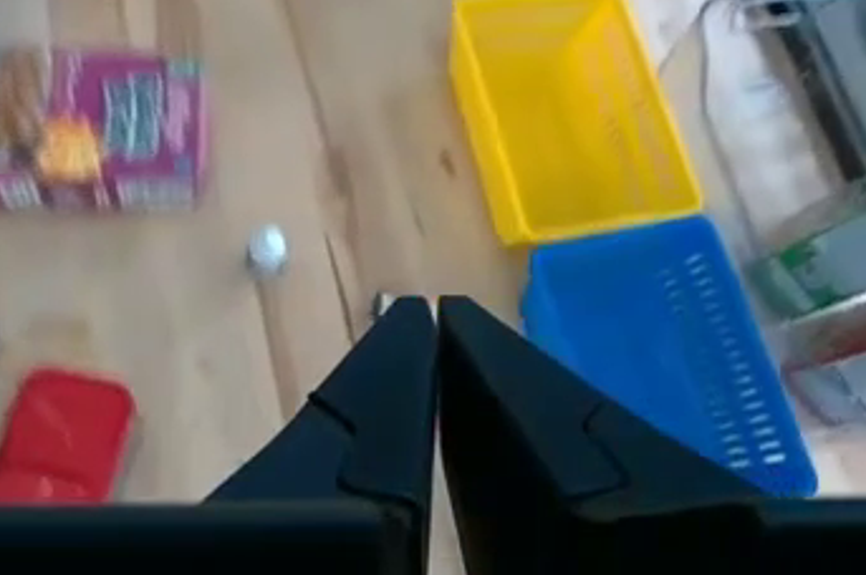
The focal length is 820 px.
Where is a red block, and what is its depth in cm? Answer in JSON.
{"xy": [56, 432], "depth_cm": 32.2}
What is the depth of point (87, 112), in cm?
41.7
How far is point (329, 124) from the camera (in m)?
0.49
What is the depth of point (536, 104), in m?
0.53
